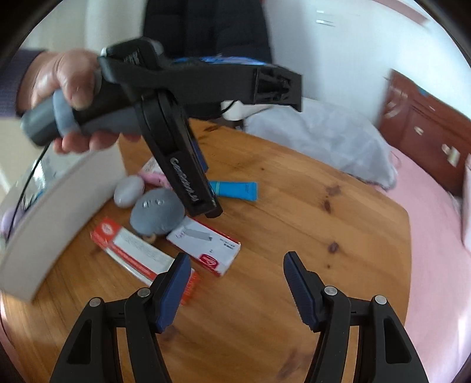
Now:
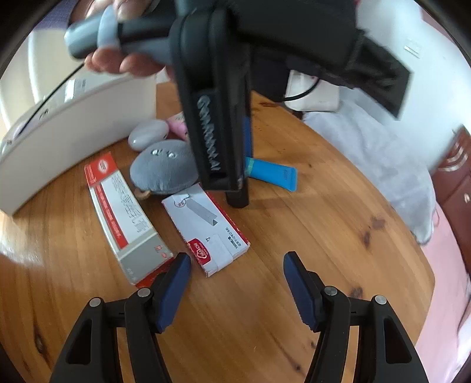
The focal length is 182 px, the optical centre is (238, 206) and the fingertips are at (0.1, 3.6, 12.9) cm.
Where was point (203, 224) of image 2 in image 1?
[203, 243]
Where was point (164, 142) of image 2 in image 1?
[148, 194]
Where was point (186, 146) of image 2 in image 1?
[167, 192]
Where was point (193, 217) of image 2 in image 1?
[194, 240]
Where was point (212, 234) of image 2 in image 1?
[212, 247]
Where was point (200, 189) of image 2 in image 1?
[190, 220]
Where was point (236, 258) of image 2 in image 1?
[235, 256]
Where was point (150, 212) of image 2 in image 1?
[163, 248]
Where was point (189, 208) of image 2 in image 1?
[188, 235]
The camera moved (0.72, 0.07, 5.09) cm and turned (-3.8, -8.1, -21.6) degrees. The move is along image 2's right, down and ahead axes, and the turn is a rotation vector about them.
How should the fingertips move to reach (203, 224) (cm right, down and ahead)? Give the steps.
Match in image 1: (203, 243)
Lens distortion: small
Corrected for the turn = (203, 243) rotated by (3.8, 8.1, 21.6) degrees = (220, 220)
Parallax in x = 220 − 203 = 17 px
Pixels from centre = 220 − 238 = -18 px
Depth = (focal length × move right − pixels from centre × move ahead) ÷ parallax = (182 × 0.72 − (-18) × 5.09) ÷ 17 = (131.04 − (-91.62)) ÷ 17 = 222.66 ÷ 17 = 13.1 cm
Right of the camera = (x − centre x) × depth ÷ focal length = (203 − 238) × 13.1 ÷ 182 = -2.5 cm
Down from the camera = (y − centre y) × depth ÷ focal length = (224 − 206) × 13.1 ÷ 182 = 1.3 cm
Offset = (right, down, depth) − fingertips = (-2.5, 1.3, 13.1) − (0.1, 3.6, 12.9) = (-2.6, -2.3, 0.2) cm
Between the fingers? no
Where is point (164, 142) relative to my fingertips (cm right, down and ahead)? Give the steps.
Match in image 1: (148, 194)
Lens distortion: significant, but it mostly cancels in the depth
Corrected for the turn = (148, 194) rotated by (3.8, 8.1, 21.6) degrees = (189, 157)
Parallax in x = 189 − 164 = 25 px
Pixels from centre = 189 − 238 = -49 px
Depth = (focal length × move right − pixels from centre × move ahead) ÷ parallax = (182 × 0.72 − (-49) × 5.09) ÷ 25 = (131.04 − (-249.41)) ÷ 25 = 380.45 ÷ 25 = 15.2 cm
Right of the camera ≈ -6.9 cm
Down from the camera ≈ -5.9 cm
Offset = (right, down, depth) − fingertips = (-6.9, -5.9, 15.2) − (0.1, 3.6, 12.9) = (-7.0, -9.5, 2.3) cm
Between the fingers? no
